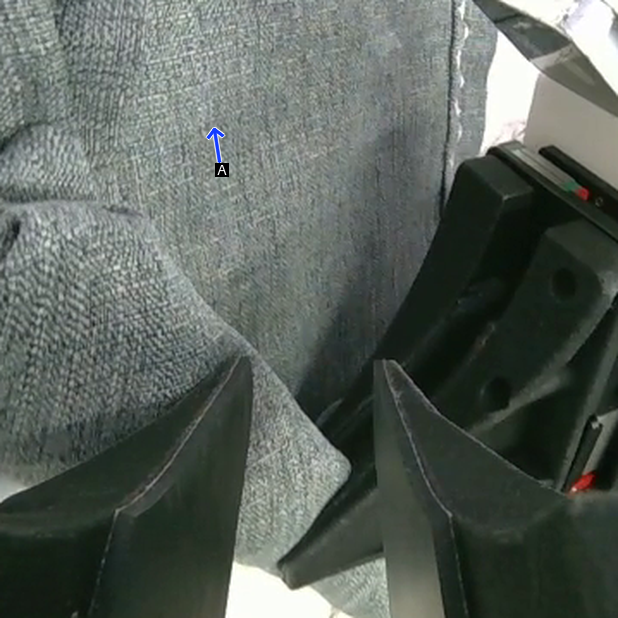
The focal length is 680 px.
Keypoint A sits 64 mm from the gripper's fingertips.
